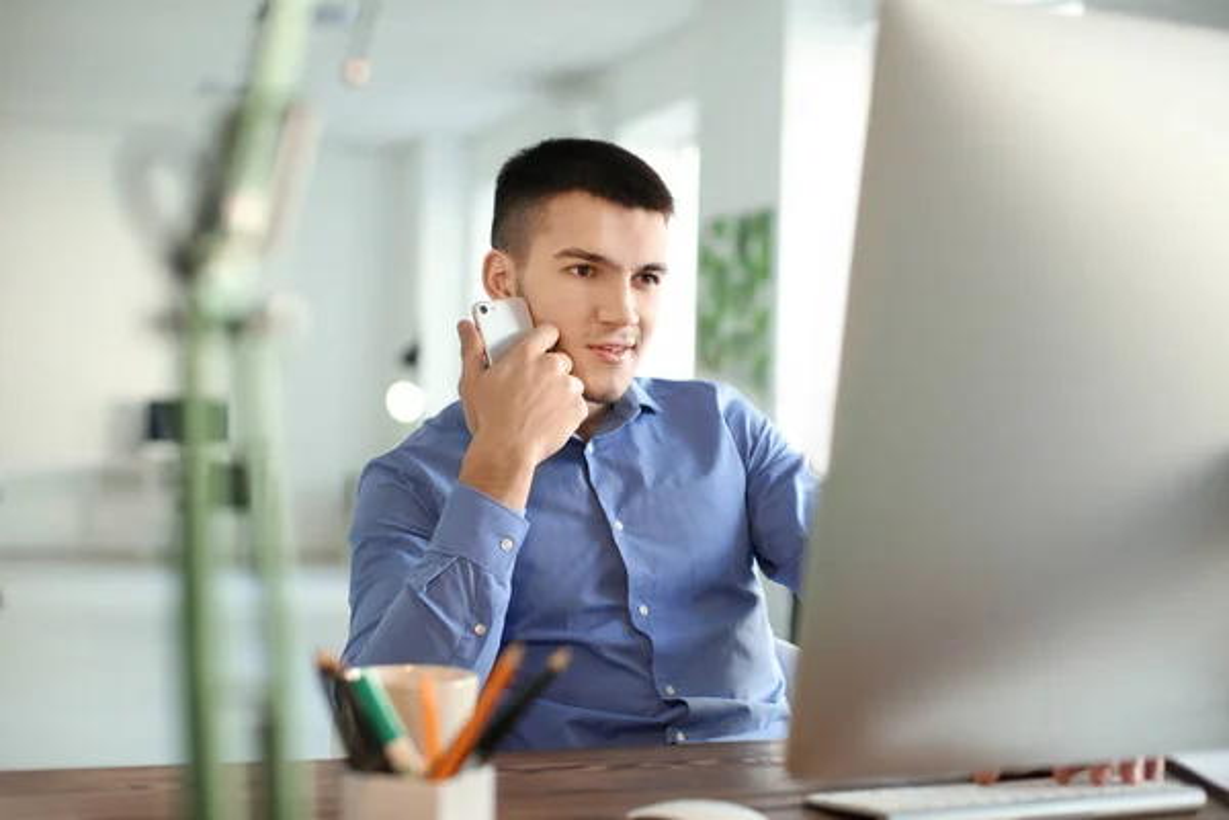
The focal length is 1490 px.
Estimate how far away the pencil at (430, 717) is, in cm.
82.4
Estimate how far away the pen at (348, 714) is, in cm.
79.8
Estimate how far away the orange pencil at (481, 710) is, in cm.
78.9
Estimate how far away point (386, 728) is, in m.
0.790
